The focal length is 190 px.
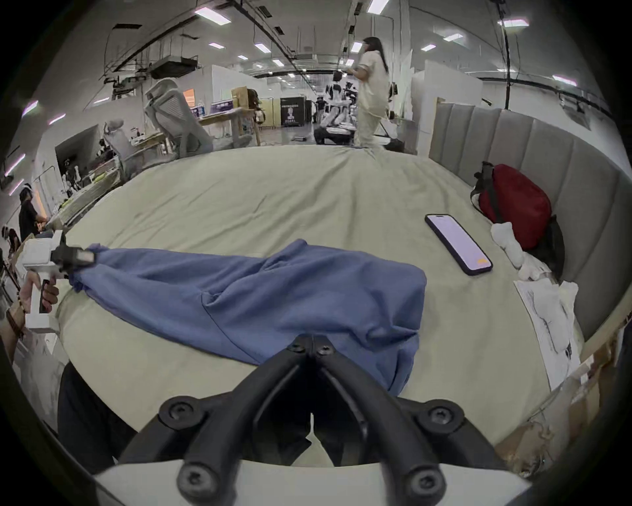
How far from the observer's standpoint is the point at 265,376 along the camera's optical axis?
0.064 meters

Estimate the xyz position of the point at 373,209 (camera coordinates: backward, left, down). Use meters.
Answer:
(-0.358, -0.114, -0.087)

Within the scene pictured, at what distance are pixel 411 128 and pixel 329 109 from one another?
60.30 inches

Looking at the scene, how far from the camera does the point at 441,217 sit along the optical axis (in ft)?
1.091

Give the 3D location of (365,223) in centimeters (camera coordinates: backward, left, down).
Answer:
(-31.9, -8.6, -5.2)

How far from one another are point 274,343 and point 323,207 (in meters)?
0.272

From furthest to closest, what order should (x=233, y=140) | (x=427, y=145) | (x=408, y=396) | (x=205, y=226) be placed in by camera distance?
1. (x=427, y=145)
2. (x=233, y=140)
3. (x=205, y=226)
4. (x=408, y=396)

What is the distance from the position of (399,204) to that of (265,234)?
0.290 meters

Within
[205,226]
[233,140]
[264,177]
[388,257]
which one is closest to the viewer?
[388,257]

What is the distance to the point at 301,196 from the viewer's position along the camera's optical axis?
39.3 centimetres

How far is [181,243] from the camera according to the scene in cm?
27.2

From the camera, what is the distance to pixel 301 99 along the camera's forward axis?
5.528 metres

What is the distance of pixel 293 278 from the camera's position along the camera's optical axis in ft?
0.575

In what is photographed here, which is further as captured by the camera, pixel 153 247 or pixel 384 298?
pixel 153 247

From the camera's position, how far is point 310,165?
57.3 cm

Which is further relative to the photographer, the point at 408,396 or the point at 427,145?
the point at 427,145

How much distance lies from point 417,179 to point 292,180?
1.318 feet

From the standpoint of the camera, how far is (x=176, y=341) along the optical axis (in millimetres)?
155

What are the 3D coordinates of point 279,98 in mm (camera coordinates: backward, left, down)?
(-5472, 1412, -5912)

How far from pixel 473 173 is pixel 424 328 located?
71.0cm

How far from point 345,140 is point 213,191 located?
340.5 cm

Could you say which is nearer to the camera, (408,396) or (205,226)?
(408,396)

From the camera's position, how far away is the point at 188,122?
77.6 cm
